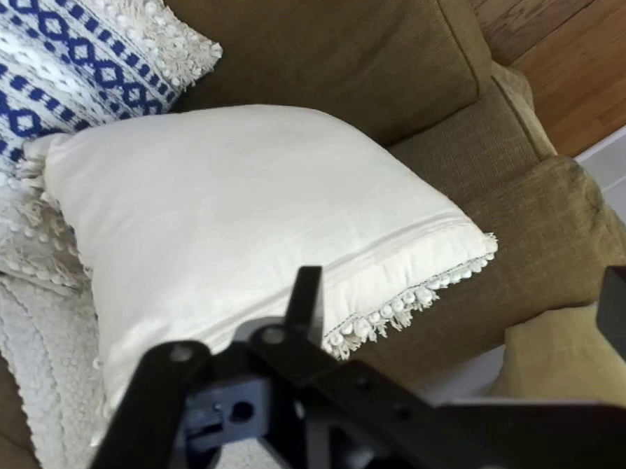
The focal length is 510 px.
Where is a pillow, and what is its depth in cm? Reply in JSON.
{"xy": [249, 192], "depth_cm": 56.1}
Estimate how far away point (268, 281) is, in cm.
50.8
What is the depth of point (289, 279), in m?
0.517
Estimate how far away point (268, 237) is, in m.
0.528
